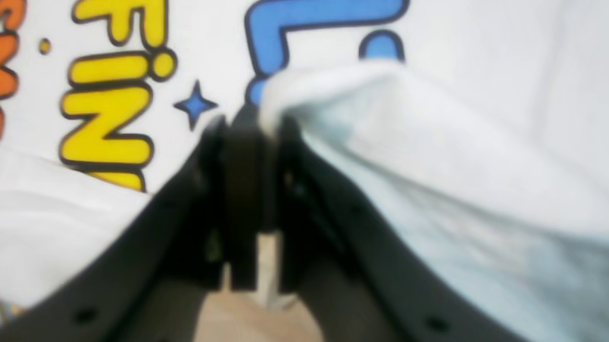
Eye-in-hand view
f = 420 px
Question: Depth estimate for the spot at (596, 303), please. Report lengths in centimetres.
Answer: 14.2 centimetres

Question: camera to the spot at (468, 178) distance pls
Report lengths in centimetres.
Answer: 15.1 centimetres

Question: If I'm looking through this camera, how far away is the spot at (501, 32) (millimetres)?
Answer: 176 millimetres

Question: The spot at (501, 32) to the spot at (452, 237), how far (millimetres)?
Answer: 87 millimetres

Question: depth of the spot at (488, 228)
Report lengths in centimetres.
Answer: 14.9 centimetres

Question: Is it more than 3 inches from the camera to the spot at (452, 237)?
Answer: yes

